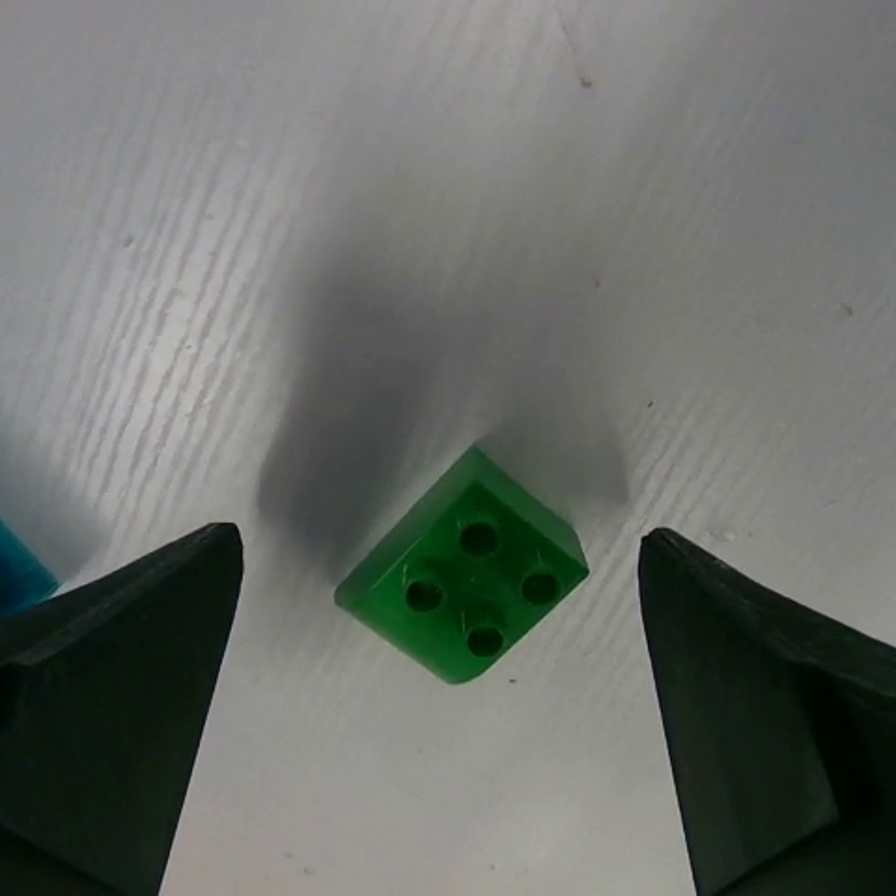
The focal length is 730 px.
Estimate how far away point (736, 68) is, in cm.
13.0
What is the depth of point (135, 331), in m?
0.15
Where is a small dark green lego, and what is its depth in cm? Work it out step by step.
Pixel: (478, 560)
Edge pixels: (400, 646), (536, 503)
Apparent span = √((536 − 400)² + (646 − 503)²) = 197 px
Actual span ≈ 4.0 cm
Depth = focal length × actual span / apparent span = 730 × 4.0 / 197 = 14.8 cm
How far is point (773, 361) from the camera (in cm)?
15.0
